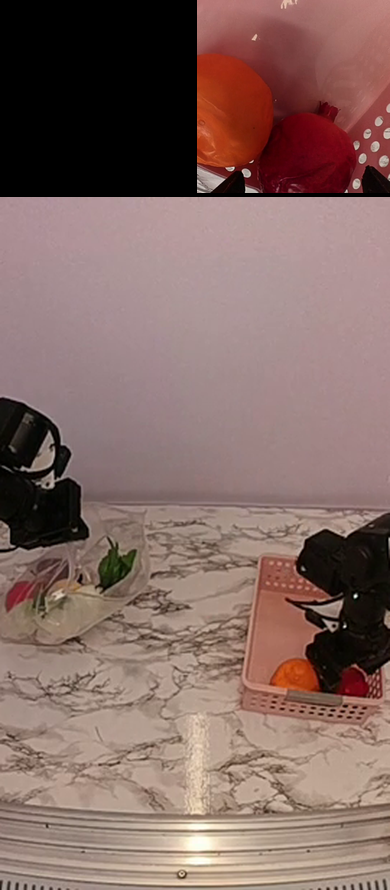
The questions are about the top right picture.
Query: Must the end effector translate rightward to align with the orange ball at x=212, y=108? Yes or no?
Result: No
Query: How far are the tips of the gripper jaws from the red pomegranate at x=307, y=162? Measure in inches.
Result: 0.7
